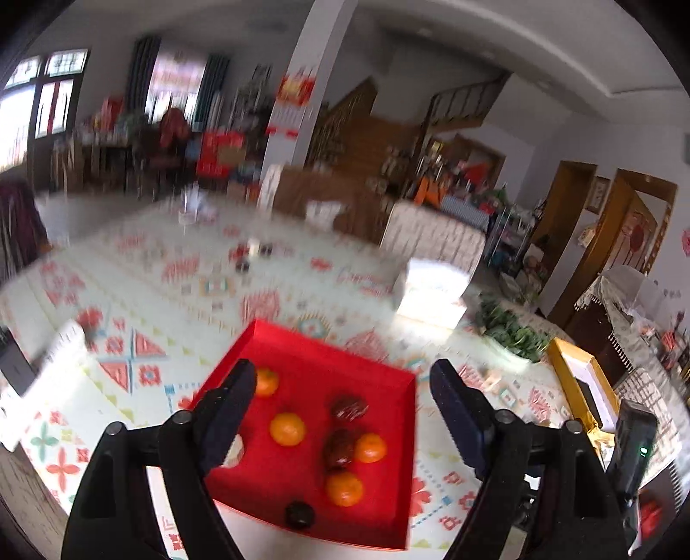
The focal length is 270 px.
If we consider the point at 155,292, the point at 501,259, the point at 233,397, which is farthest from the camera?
the point at 501,259

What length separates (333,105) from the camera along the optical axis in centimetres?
327.5

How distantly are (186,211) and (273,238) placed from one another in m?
0.27

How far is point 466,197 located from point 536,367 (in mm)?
2734

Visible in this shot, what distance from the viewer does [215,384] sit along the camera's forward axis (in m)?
0.26

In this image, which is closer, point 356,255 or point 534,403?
point 534,403

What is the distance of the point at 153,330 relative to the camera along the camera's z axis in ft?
0.98

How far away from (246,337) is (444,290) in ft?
1.26

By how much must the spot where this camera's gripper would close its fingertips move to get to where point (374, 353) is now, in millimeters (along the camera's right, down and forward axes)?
(47, 62, 270)

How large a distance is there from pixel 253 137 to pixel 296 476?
2957mm

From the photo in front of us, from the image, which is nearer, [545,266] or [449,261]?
[449,261]

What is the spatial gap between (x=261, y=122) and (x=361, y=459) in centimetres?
297.1

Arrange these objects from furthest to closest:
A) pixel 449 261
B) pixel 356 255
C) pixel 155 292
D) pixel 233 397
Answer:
1. pixel 449 261
2. pixel 356 255
3. pixel 155 292
4. pixel 233 397

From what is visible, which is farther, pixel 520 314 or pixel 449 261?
pixel 449 261

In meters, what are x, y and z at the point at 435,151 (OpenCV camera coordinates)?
(1.036, -1.573, 2.574)

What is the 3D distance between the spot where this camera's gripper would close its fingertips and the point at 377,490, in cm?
19.6

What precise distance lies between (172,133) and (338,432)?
365.5cm

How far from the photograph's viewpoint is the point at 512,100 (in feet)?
9.11

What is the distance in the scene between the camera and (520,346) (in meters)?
0.47

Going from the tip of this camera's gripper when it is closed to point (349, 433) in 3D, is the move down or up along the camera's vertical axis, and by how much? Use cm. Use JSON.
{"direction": "down", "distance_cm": 11.8}

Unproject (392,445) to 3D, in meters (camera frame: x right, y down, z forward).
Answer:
(0.056, 0.182, 0.269)

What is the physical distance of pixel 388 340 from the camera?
439 millimetres

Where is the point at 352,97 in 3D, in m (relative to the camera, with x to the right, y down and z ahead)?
(0.126, -2.998, 3.325)

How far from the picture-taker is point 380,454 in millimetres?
234

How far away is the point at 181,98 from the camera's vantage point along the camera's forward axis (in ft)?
12.03

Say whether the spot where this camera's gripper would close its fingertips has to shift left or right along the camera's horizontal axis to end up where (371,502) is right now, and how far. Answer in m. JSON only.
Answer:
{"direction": "right", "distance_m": 0.028}

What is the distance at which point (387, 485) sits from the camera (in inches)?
8.81
